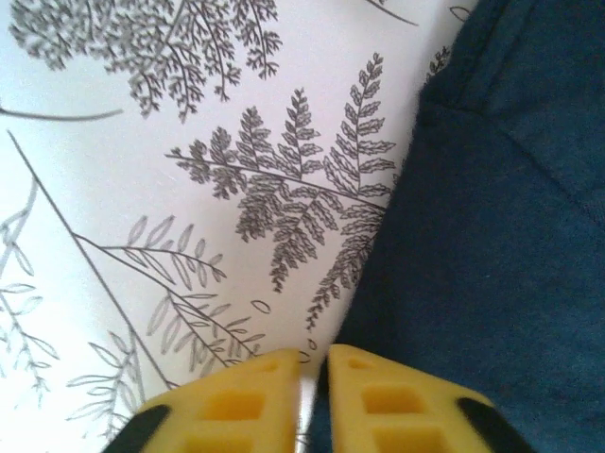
How far off is the spot at pixel <322, 128> from whoever took this picture?
Answer: about 0.088 m
How far off is the navy shirt seen at <492, 265> from whoever took this picture?
Answer: about 0.096 m
How far off is the spot at pixel <498, 377> from whoever took this picture?
Answer: about 0.101 m
How far off is the spot at pixel <546, 31> from whoever took this picture?
Answer: about 0.090 m
